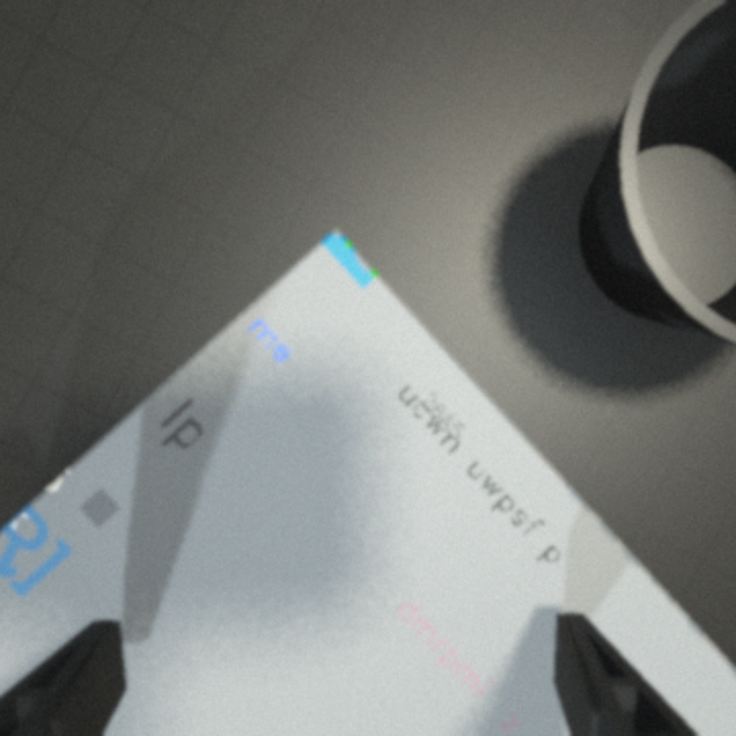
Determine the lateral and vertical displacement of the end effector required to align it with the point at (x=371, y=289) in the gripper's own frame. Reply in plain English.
Slide 0 in right and 2 in up.
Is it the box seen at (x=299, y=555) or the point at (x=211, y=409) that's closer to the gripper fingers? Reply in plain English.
the box seen at (x=299, y=555)
